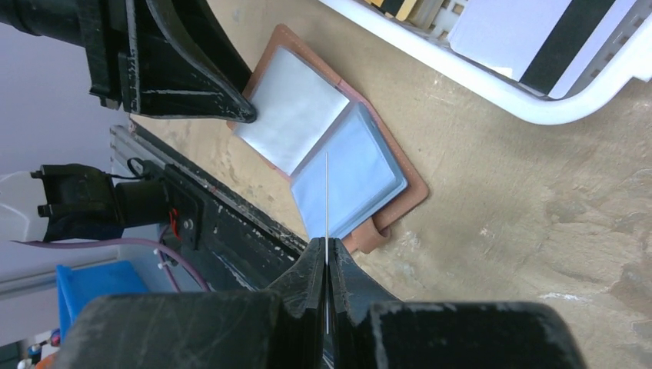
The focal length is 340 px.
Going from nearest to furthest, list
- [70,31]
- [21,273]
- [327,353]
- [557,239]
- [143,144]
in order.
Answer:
[327,353] < [557,239] < [70,31] < [143,144] < [21,273]

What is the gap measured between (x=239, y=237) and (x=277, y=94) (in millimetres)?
185

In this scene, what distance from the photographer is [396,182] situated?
208 mm

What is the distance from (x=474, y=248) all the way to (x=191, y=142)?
37.1 centimetres

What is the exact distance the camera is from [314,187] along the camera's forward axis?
25.6 cm

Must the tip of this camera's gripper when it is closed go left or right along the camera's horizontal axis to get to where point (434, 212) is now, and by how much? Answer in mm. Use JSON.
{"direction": "right", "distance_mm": 66}

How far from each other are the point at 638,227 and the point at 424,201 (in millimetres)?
102

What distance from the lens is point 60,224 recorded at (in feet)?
1.187

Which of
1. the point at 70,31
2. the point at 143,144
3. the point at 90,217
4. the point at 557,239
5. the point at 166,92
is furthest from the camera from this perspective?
the point at 143,144

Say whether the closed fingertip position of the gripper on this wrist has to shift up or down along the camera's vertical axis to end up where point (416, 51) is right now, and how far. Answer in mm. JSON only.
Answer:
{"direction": "up", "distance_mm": 93}

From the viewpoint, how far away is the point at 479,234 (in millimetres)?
190

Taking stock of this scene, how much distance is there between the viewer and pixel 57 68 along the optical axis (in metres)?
0.568

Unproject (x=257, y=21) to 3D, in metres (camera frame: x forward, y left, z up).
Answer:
(0.311, 0.070, 0.157)

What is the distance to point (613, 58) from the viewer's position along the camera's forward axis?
0.113 metres

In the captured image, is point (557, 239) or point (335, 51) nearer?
point (557, 239)

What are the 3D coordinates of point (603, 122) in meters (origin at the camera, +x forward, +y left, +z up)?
(0.147, -0.121, 0.030)

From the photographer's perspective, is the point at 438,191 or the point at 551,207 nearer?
the point at 551,207

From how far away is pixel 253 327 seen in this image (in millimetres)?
32

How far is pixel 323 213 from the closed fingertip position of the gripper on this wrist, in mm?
105

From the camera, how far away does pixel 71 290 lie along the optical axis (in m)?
0.545

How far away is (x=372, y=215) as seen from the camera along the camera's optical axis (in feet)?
0.756

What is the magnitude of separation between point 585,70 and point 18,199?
0.471m

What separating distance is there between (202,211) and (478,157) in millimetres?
341

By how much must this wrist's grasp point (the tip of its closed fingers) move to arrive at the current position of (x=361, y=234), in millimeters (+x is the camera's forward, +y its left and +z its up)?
(82, -22, -5)

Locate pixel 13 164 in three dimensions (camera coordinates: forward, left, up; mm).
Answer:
(571, 551, 43)

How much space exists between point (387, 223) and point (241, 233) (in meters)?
0.197

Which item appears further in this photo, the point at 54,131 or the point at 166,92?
the point at 54,131
